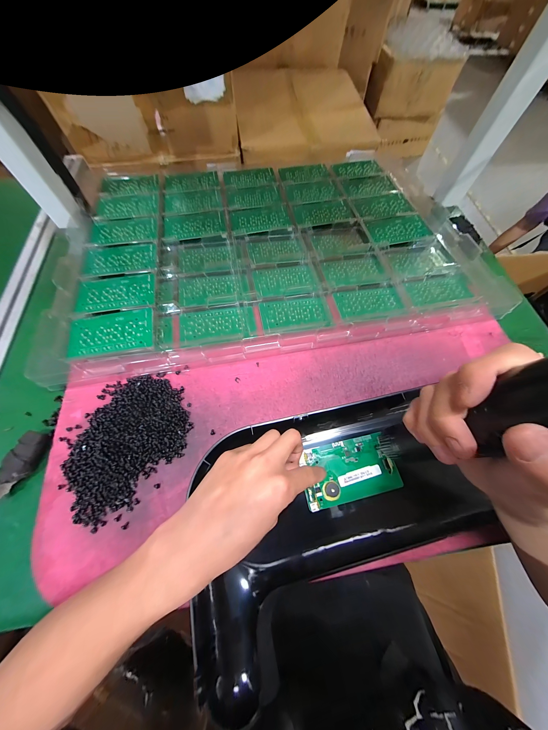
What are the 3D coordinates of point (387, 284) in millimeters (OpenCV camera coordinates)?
(177, -126, 361)

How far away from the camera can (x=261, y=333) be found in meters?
0.330

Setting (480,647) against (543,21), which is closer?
(543,21)

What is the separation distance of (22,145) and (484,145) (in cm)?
72.6

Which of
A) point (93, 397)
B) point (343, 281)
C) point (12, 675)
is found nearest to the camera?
point (12, 675)

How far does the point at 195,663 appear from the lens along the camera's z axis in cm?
16.8

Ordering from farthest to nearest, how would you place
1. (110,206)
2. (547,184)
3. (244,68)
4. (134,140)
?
(547,184)
(244,68)
(134,140)
(110,206)

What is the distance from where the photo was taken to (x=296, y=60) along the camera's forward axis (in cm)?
98.8

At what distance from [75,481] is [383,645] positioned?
44.1cm

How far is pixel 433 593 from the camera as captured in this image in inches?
19.48

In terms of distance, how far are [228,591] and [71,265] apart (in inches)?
18.87

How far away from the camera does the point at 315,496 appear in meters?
0.244

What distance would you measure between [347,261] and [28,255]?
1.834 feet

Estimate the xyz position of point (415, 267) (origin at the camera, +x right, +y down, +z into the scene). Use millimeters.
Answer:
(237, -163, 386)

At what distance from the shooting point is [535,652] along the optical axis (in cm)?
38.3

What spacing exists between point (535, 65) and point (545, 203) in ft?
3.615

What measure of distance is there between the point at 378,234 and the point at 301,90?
3.630 feet

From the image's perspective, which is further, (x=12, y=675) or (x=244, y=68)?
(x=244, y=68)

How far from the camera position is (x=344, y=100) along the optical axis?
964mm

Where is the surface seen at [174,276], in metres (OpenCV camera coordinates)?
(-0.159, -0.141, 0.366)

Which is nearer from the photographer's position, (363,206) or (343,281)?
(343,281)

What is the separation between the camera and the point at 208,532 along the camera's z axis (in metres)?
0.169

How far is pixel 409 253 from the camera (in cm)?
40.5
